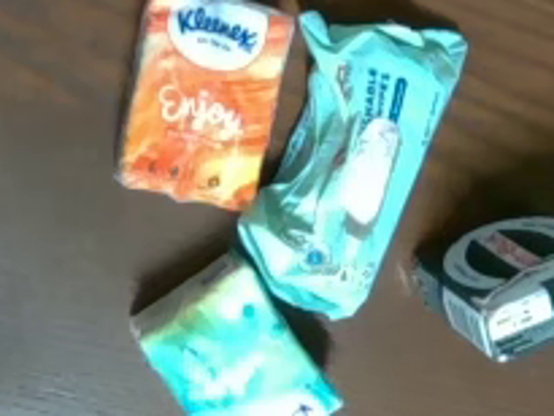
The camera's distance to the surface at [506, 79] comes out to 38.0 cm.
The surface at [44, 228] is at a depth of 33.6 cm.
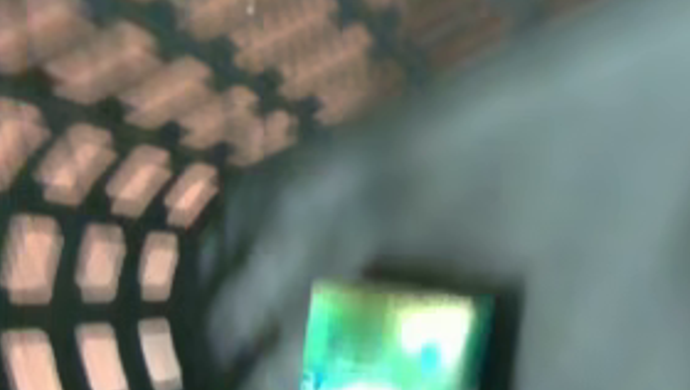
The camera's distance to the surface at [575, 275] comes out to 23.8 cm.
The surface at [646, 171] is at a depth of 23.3 cm.
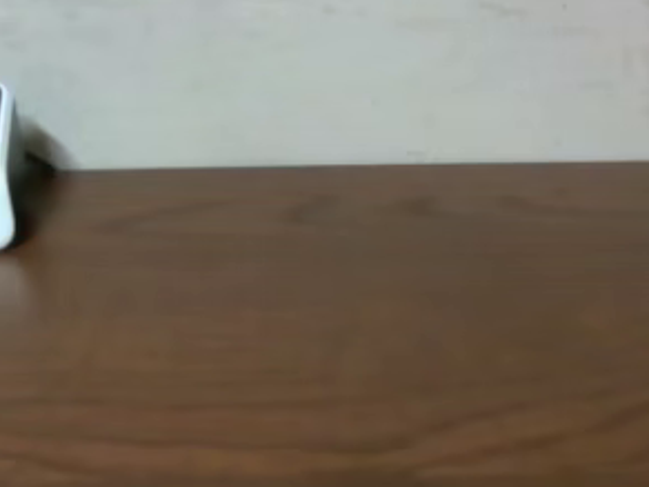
The camera's distance to the surface at [536, 330] comes out to 41.3 cm.
The surface at [194, 196] is at a depth of 56.9 cm.
